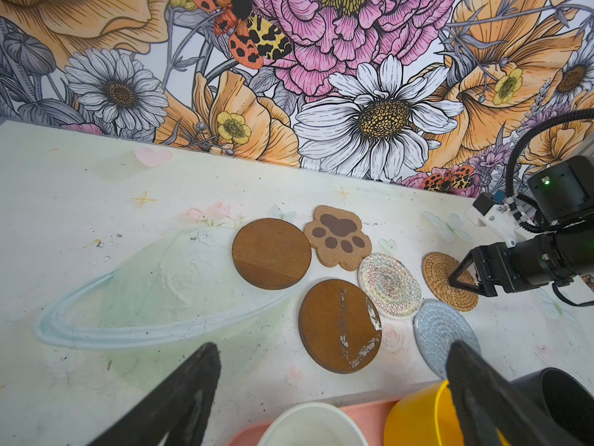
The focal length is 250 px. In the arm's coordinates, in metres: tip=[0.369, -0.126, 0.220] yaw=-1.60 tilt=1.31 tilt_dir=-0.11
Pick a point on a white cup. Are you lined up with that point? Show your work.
White cup: pixel (311, 425)
Spot straight below the gripper: (282, 421)
Offset right in the image: about 0.025 m
Offset up in the image: about 0.003 m
Image right, in the arm's axes = (cos(yaw), sin(yaw)) = (cos(-1.60), sin(-1.60)) = (-0.029, -1.000)
Image up, in the arm's axes = (-sin(yaw), cos(yaw)) = (1.000, -0.029)
Move = offset right * image right + offset up * image up = 0.025 * (-0.029, -1.000) + 0.003 * (1.000, -0.029) = (0.002, -0.025) m
Goal = tip + move = (0.369, -0.126) + (0.002, -0.025) = (0.371, -0.151) m
Distance to move = sqrt(0.002^2 + (-0.025)^2) = 0.025 m
Lined up (within 0.02 m)? 0.025 >= 0.02, so no
